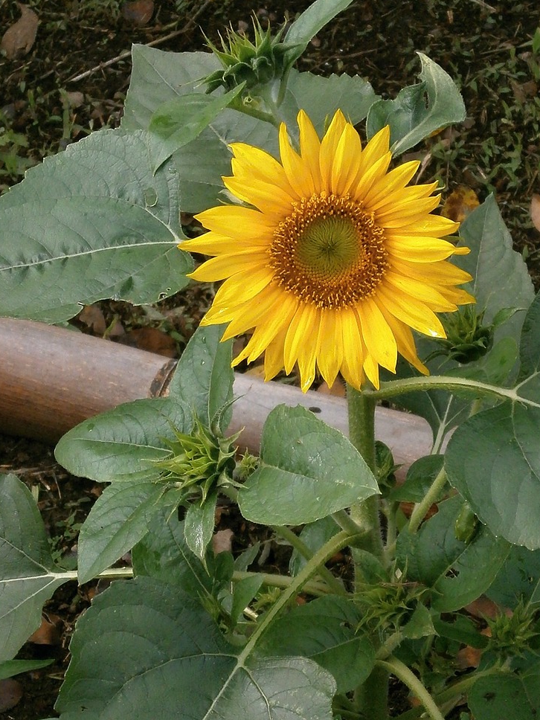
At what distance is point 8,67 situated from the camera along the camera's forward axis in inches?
114

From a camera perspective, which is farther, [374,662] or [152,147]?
[374,662]

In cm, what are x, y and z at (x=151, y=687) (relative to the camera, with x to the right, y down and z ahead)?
(-15, 42, 122)

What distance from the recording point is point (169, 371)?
2046 mm

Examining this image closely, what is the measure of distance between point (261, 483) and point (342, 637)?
302 mm

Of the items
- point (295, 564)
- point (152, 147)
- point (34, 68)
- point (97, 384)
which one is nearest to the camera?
point (152, 147)

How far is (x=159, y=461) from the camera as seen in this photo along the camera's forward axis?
1.22 meters

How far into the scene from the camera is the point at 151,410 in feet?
4.38

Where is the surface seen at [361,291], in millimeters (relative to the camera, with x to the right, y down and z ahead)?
(120, -89, 1228)

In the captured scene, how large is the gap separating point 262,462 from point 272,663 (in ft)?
0.89

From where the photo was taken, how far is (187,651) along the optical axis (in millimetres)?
1260

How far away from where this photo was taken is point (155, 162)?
3.58ft

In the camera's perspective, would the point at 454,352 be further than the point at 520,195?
No

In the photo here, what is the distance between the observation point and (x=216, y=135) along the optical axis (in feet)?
4.78

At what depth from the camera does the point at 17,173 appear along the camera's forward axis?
272 centimetres

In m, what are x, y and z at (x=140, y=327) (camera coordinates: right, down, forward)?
(-0.35, -0.09, 2.52)

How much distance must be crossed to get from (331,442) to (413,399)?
600 mm

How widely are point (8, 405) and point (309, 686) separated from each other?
4.38ft

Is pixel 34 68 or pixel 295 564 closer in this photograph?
pixel 295 564

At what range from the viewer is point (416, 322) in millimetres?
1175

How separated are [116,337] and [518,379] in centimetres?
145

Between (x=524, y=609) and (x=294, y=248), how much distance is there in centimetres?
67

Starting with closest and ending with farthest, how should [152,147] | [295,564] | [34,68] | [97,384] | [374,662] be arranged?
1. [152,147]
2. [374,662]
3. [295,564]
4. [97,384]
5. [34,68]
